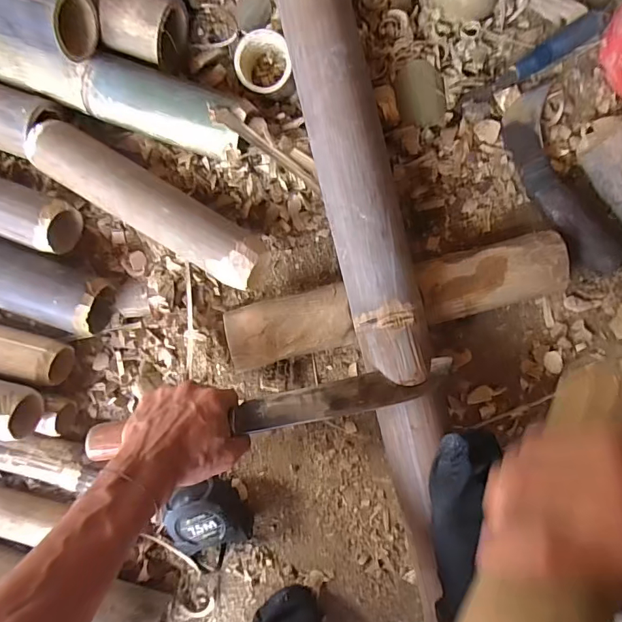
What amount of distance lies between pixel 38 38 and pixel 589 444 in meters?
0.57

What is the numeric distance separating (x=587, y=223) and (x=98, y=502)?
0.52m

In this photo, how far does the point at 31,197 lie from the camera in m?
0.48

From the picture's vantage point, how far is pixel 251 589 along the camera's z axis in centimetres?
51.9

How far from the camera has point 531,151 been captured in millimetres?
481

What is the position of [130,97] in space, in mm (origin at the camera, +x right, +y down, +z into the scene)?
(-191, -226, 458)

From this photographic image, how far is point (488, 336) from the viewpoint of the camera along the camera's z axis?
502 mm

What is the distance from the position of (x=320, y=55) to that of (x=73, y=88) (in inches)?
10.73

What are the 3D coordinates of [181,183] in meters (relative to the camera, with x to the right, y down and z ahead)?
(-0.148, -0.145, 0.494)

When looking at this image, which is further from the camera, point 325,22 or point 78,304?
point 78,304

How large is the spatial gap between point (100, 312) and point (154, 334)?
2.64 inches

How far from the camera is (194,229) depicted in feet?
1.45

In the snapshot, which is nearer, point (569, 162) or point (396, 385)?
point (396, 385)

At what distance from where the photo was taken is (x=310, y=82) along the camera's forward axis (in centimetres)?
41.9

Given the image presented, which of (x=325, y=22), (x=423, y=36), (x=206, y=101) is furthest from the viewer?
(x=423, y=36)

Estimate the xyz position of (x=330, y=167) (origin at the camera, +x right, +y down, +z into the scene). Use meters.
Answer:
(0.019, -0.138, 0.418)

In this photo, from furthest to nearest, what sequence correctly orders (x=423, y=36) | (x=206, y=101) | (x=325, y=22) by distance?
(x=423, y=36), (x=206, y=101), (x=325, y=22)

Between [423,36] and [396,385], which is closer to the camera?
[396,385]

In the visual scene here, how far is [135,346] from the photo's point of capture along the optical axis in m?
0.51

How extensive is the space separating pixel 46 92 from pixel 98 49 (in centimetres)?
7.8

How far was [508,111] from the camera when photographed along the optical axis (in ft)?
1.59

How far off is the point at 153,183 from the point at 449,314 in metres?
0.34

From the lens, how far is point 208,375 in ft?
1.71
